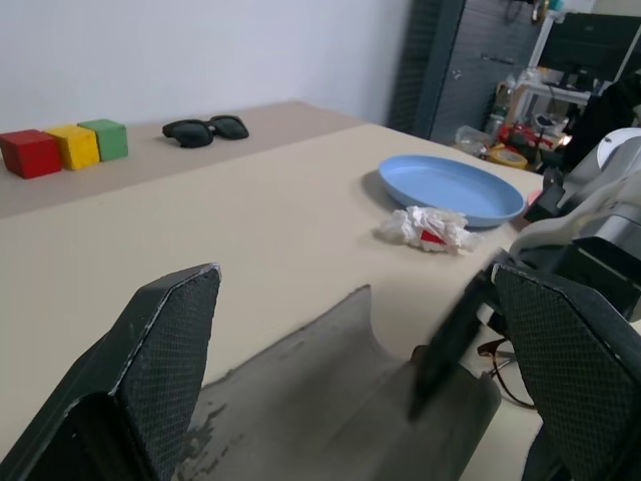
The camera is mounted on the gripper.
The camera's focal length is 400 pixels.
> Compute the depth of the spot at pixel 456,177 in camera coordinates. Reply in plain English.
That's 0.602 metres.
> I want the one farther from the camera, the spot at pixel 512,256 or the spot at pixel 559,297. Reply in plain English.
The spot at pixel 512,256, I'd say.
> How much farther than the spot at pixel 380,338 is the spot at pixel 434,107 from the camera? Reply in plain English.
Close to 0.837 metres.
